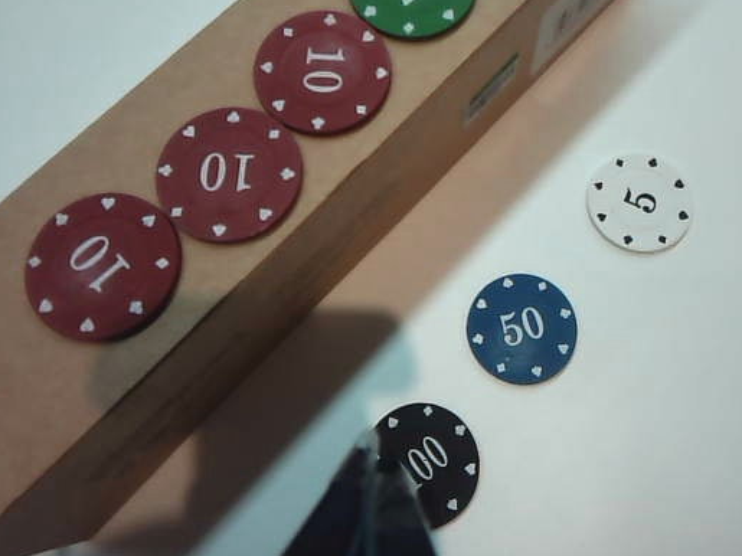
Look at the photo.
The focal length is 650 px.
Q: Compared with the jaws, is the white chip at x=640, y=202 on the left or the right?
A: Right.
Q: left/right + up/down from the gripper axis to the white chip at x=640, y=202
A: Right 8.4 centimetres, down 3.5 centimetres.
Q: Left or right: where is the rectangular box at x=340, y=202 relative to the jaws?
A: Left.
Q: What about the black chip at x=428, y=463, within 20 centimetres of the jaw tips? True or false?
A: True.
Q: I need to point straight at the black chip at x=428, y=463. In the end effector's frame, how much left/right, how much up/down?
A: Right 0.6 centimetres, down 9.7 centimetres.
